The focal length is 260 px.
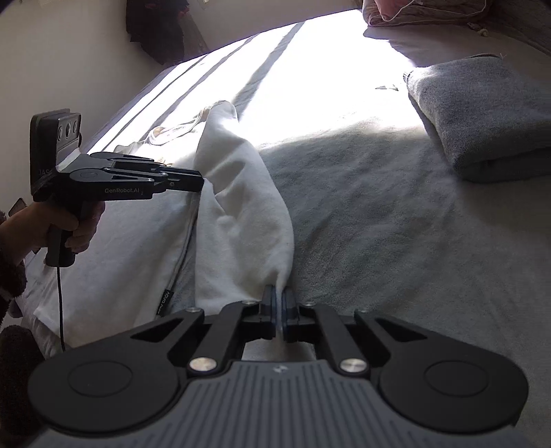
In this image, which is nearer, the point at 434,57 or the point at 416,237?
the point at 416,237

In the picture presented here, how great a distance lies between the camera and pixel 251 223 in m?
0.183

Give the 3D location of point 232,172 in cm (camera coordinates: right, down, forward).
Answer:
(-4.2, -5.2, 22.8)

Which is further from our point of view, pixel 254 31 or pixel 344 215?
pixel 254 31

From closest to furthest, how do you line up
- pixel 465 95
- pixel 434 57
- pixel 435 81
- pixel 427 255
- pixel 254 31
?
1. pixel 427 255
2. pixel 465 95
3. pixel 435 81
4. pixel 434 57
5. pixel 254 31

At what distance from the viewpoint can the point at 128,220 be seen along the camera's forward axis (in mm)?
300

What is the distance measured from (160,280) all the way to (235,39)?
2.725 meters

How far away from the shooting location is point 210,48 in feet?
7.093

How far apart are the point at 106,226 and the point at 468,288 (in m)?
0.422

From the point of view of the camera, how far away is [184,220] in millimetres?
249

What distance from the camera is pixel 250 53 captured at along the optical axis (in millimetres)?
764

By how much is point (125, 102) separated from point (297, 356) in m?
2.473

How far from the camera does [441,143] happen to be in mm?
200

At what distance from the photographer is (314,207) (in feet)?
0.663

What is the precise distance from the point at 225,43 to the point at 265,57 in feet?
6.939

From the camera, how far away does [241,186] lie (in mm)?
206

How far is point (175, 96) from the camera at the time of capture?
71.8 cm

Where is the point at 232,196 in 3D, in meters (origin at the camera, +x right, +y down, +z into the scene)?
(-0.038, -0.027, 0.209)

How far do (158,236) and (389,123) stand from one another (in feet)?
0.905

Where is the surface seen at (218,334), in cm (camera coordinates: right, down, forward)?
(-1.8, 3.2, 7.2)

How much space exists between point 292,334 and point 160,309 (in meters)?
0.143

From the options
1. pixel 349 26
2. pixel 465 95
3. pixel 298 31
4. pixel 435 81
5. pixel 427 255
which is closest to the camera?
pixel 427 255

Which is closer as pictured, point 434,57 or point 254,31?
point 434,57
